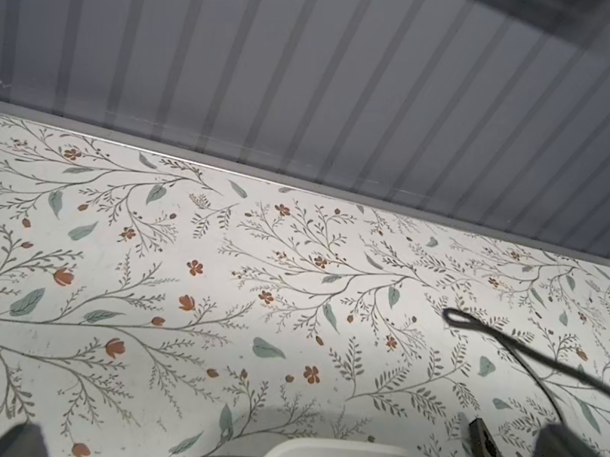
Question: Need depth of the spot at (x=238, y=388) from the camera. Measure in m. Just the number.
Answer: 0.437

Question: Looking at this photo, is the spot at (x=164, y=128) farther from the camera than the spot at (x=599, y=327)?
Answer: nope

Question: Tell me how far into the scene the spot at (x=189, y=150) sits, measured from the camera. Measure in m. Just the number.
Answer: 0.605

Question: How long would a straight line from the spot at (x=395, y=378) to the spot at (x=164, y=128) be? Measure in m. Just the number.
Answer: 0.372

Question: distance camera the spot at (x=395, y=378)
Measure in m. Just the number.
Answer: 0.516

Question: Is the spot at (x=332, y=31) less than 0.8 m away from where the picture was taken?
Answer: yep

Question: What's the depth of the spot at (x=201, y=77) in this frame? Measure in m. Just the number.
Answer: 0.568

